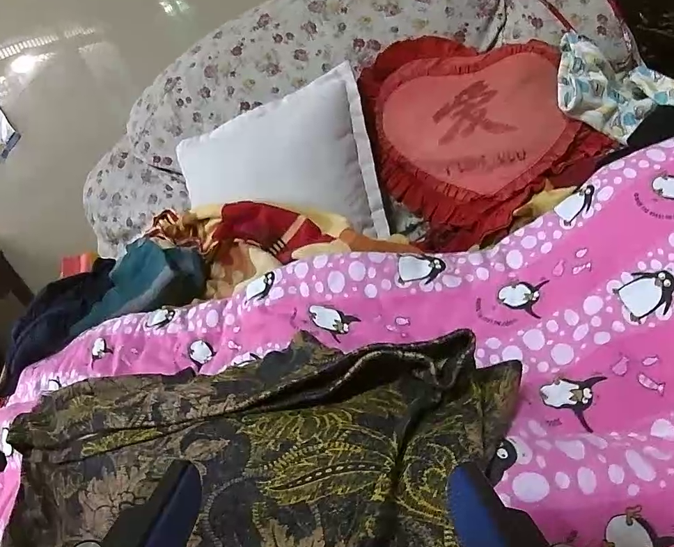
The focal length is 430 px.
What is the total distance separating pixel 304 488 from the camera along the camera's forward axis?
199 mm

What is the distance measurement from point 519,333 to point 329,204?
44.0cm

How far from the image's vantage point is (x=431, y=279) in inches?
16.86

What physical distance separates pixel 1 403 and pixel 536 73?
112.5cm

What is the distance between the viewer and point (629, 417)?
0.22 meters

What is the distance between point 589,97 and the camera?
0.51 meters

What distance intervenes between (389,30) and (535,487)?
779 mm

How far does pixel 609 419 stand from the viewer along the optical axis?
22.5 centimetres

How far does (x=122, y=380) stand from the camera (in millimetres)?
407

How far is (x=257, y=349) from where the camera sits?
426 millimetres

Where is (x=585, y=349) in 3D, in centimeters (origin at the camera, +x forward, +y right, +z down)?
(28.1, 18.9, 5.0)

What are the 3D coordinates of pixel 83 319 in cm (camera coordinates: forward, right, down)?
(66.4, -44.8, 6.4)

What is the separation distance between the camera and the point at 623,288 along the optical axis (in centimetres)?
29.3

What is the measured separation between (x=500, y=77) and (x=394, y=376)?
0.57 meters

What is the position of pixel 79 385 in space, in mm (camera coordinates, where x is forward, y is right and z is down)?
(405, -289, 115)

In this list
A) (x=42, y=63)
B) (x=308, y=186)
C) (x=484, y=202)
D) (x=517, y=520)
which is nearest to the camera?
(x=517, y=520)

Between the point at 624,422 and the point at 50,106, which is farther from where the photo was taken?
the point at 50,106

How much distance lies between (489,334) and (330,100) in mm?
530

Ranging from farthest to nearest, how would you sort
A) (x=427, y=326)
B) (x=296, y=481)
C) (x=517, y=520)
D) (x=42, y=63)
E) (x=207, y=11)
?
(x=42, y=63) → (x=207, y=11) → (x=427, y=326) → (x=296, y=481) → (x=517, y=520)

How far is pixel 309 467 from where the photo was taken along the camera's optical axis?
205 millimetres

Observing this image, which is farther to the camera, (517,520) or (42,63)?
(42,63)

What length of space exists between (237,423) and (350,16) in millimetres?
763

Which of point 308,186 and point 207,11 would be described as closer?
point 308,186
